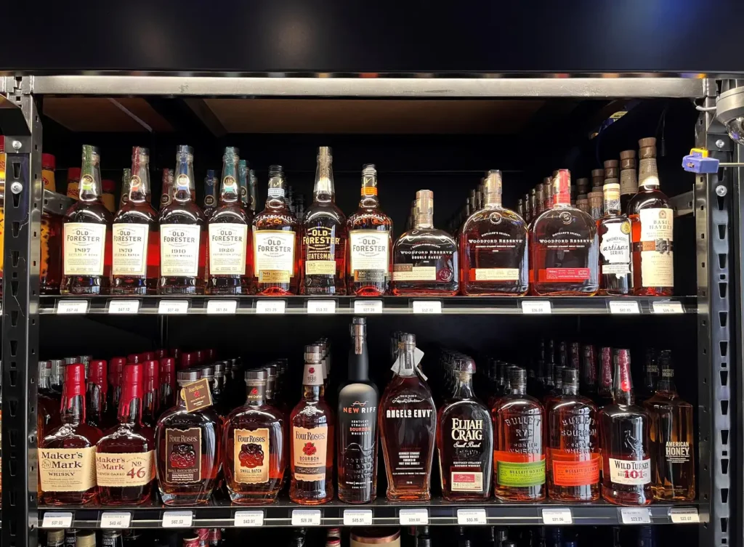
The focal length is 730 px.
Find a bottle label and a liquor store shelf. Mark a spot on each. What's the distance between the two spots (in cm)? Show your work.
Bottle label: pixel (657, 247), depth: about 134.5 cm
Liquor store shelf: pixel (367, 515), depth: about 129.7 cm
Gap across the image: about 72.0 cm
Depth gap = 134.5 - 129.7 = 4.8 cm
Total distance = sqrt(gap across the image^2 + depth gap^2) = sqrt(72.0^2 + 4.8^2) = 72.2 cm
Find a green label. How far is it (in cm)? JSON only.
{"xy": [521, 473], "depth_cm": 133.5}
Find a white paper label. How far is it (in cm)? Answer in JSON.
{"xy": [179, 249], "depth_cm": 135.2}
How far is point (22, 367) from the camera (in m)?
1.259
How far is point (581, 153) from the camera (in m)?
1.731
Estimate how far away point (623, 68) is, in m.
1.223
